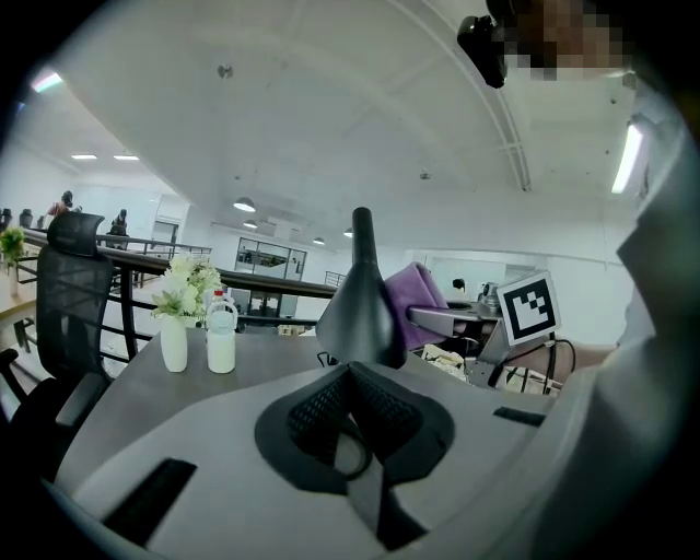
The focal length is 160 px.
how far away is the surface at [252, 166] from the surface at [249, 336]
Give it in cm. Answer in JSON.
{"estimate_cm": 417}
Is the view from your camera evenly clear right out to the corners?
No, the wide-angle view is distorted and the corners fade to black.
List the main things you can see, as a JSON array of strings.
["office chair", "white vase with flowers", "bottle with a red cap", "table", "purple cloth", "black and white square marker", "railing", "ceiling lights"]
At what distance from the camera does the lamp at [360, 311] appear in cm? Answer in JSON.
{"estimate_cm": 22}
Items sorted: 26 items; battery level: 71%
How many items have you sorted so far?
I have sorted 26 items so far.
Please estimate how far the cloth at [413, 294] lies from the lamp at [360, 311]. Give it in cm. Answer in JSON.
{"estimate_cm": 8}
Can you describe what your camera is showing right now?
A wide-angle view shows a grey table with a vase of flowers, a bottle and a dark cone-shaped object, with an office chair, a railing and a bright white indoor space behind.
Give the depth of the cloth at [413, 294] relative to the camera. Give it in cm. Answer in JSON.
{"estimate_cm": 24}
